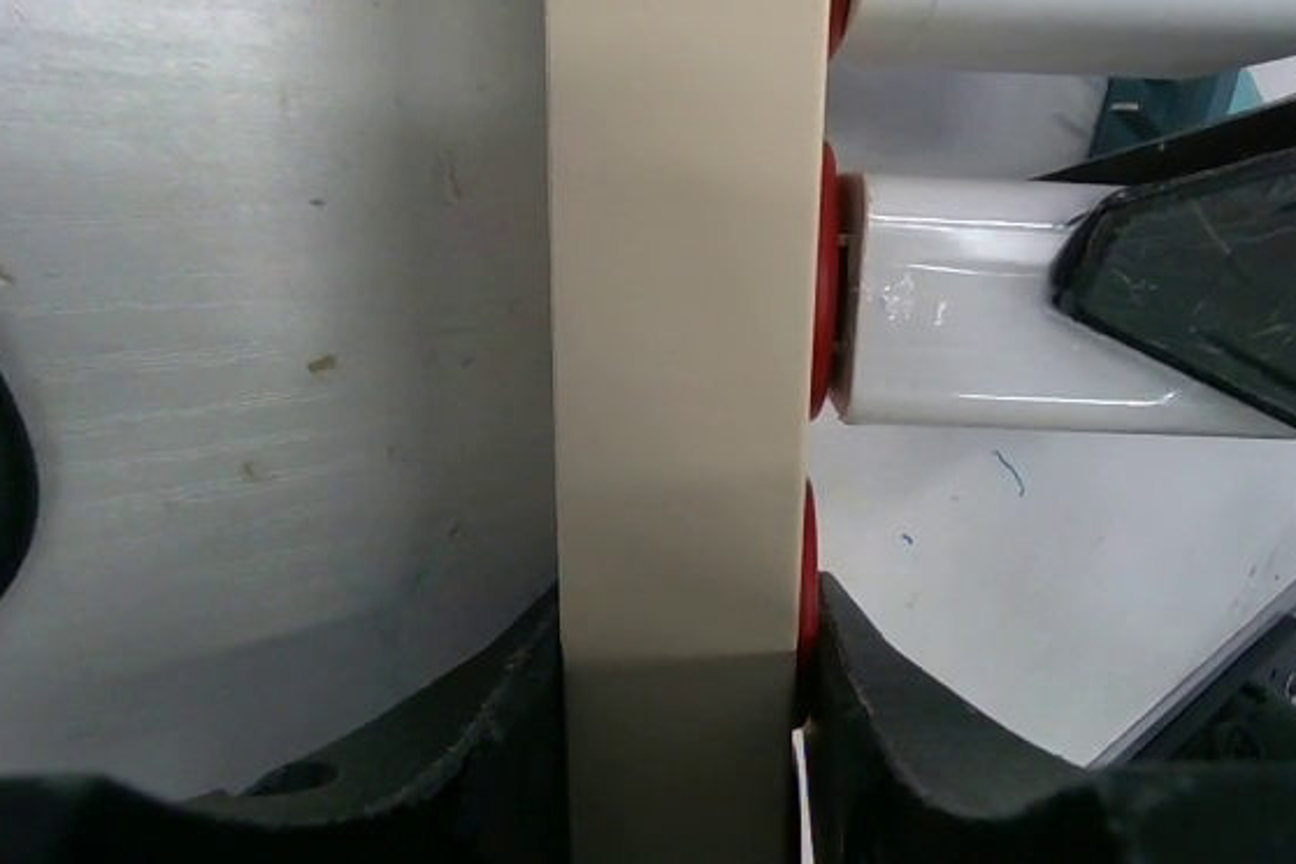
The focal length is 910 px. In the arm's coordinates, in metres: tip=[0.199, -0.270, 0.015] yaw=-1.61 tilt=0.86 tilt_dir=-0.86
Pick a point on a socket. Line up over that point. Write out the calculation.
Socket: at (686, 286)
Where the gripper would land: (646, 550)
Offset right in the image ≈ -0.027 m, after correcting for the viewing angle (in raw pixels, the point is right of the landing spot)
Offset up in the image ≈ 0.054 m
Image right, in the arm's axes = (cos(yaw), sin(yaw)) = (cos(-1.61), sin(-1.61)) = (-0.039, -0.999)
Image up, in the arm's axes = (-sin(yaw), cos(yaw)) = (0.999, -0.039)
Move = offset right × image right + offset up × image up = -0.027 × (-0.039, -0.999) + 0.054 × (0.999, -0.039) = (0.055, 0.025) m
Target = tip + move = (0.199, -0.270) + (0.055, 0.025) = (0.254, -0.245) m
Length of the move = √(0.055² + 0.025²) = 0.060 m
Lined up to begin with (within 0.02 m)? 0.060 ≥ 0.02, so no
